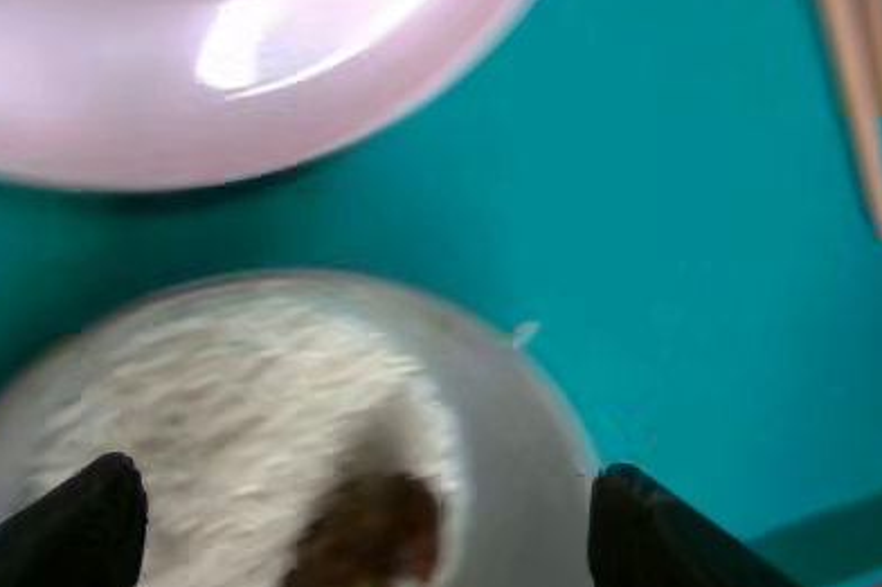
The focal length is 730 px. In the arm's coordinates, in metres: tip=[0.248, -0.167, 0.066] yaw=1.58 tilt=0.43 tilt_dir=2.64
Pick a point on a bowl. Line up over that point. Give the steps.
Bowl: at (547, 437)
Going straight down, the gripper lands at: (298, 364)
Offset right in the image ≈ 0.054 m
Offset up in the image ≈ -0.015 m
Image right, in the arm's axes = (cos(yaw), sin(yaw)) = (cos(1.58), sin(1.58)) = (-0.009, 1.000)
Image up, in the arm's axes = (-sin(yaw), cos(yaw)) = (-1.000, -0.009)
Move = offset right × image right + offset up × image up = 0.054 × (-0.009, 1.000) + (-0.015) × (-1.000, -0.009) = (0.015, 0.054) m
Target = tip + move = (0.248, -0.167) + (0.015, 0.054) = (0.263, -0.113) m
Distance to move = √(0.015² + 0.054²) = 0.056 m
Lined up before the move (within 0.02 m)? 0.056 ≥ 0.02, so no
